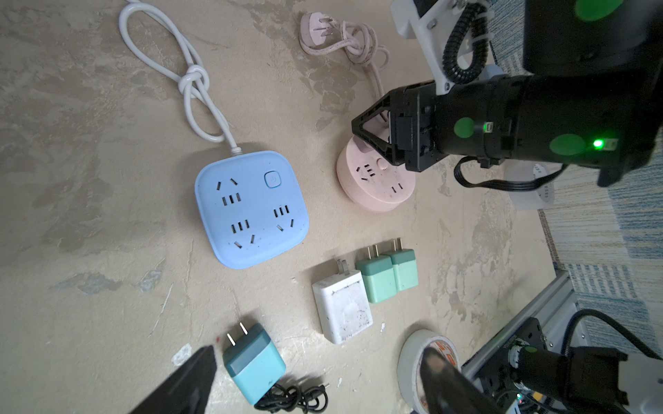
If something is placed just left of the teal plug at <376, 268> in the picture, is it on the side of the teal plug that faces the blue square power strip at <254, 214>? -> yes
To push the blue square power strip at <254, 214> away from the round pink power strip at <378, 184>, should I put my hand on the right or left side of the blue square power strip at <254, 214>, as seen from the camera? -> right
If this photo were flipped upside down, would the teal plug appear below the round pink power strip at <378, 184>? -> no
